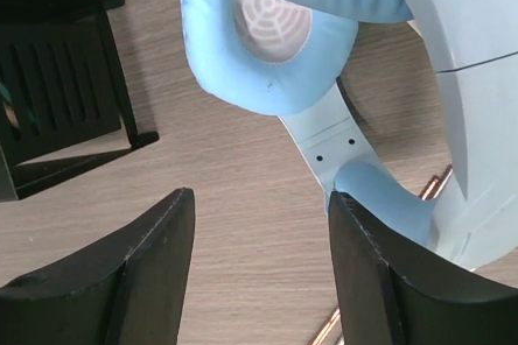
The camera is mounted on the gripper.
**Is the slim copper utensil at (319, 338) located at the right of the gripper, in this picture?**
Yes

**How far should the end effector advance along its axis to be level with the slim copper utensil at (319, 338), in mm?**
24 millimeters

